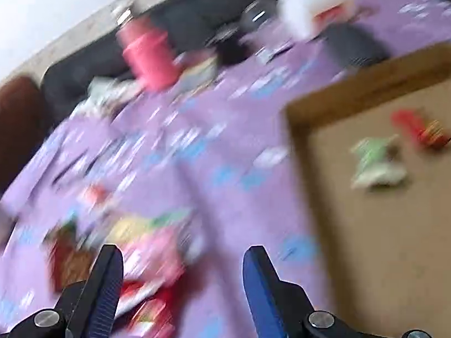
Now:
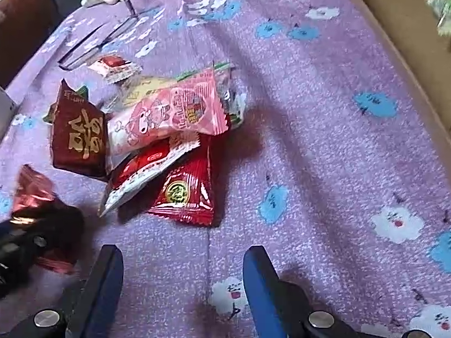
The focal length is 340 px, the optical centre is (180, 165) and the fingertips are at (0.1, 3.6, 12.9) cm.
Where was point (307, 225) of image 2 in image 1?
out of view
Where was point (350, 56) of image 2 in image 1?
[284, 203]
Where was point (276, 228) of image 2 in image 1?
out of view
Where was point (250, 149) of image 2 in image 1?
[200, 286]
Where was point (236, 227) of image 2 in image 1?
out of view
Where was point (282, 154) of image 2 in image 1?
[221, 293]
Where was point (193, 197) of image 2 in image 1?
[154, 326]
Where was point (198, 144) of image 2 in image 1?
[159, 285]
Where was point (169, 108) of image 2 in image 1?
[138, 258]
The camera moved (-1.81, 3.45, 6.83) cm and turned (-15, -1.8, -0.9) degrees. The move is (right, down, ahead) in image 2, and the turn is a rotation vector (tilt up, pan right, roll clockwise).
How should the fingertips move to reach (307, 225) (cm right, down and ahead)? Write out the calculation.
Same point in image 1: out of view, so can't triangulate
Estimated depth ≈ 13.9 cm
Right of the camera ≈ 5.5 cm
Down from the camera ≈ 2.6 cm
From the fingertips = (right, down, depth) - fingertips = (5.5, 2.6, 13.9) - (0.1, 3.6, 12.9) = (5.4, -1.0, 1.0) cm
Would the fingertips close on that exact spot? no
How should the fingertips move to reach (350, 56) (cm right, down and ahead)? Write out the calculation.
Same point in image 1: (284, 203)
Lens distortion: too large to triangulate
Estimated depth ≈ 19.2 cm
Right of the camera ≈ 10.9 cm
Down from the camera ≈ -7.1 cm
From the fingertips = (right, down, depth) - fingertips = (10.9, -7.1, 19.2) - (0.1, 3.6, 12.9) = (10.8, -10.7, 6.3) cm
Would the fingertips close on that exact spot? no
